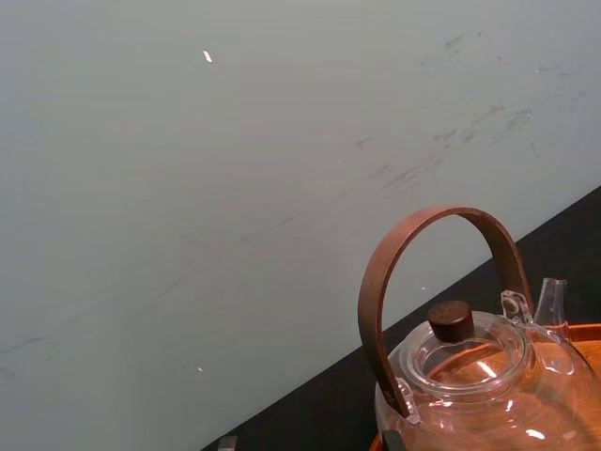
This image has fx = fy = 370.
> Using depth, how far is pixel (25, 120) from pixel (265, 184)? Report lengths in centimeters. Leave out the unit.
22.6
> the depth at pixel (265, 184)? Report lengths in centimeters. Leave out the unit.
39.7
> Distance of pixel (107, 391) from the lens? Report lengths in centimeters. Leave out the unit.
39.6
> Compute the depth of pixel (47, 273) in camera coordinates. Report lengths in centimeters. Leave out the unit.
35.9
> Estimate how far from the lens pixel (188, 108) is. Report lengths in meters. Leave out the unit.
0.364
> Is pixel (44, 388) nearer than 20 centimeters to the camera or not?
no
